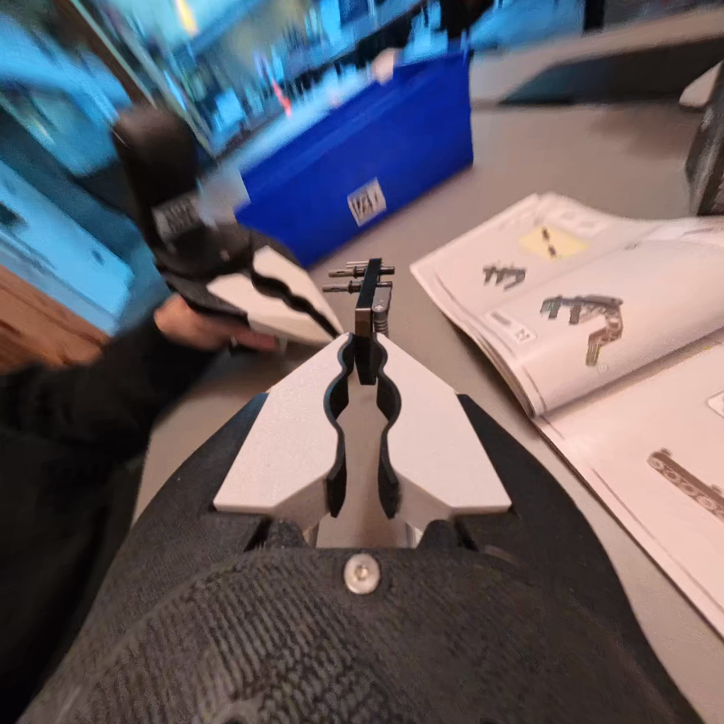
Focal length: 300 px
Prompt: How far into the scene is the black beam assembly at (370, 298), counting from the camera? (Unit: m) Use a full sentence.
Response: The depth of the black beam assembly at (370, 298) is 0.154 m.

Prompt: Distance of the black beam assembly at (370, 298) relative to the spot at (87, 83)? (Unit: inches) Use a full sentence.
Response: As the crow flies, the spot at (87, 83) to the black beam assembly at (370, 298) is 282.0 in.

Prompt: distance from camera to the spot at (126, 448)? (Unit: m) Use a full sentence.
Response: The spot at (126, 448) lies at roughly 0.333 m from the camera.

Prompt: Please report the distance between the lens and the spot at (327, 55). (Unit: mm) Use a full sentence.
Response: The spot at (327, 55) has a depth from the camera of 3583 mm.

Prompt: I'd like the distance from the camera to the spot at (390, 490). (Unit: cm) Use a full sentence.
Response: The distance between the lens and the spot at (390, 490) is 7.2 cm.

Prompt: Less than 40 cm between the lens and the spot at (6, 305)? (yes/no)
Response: No

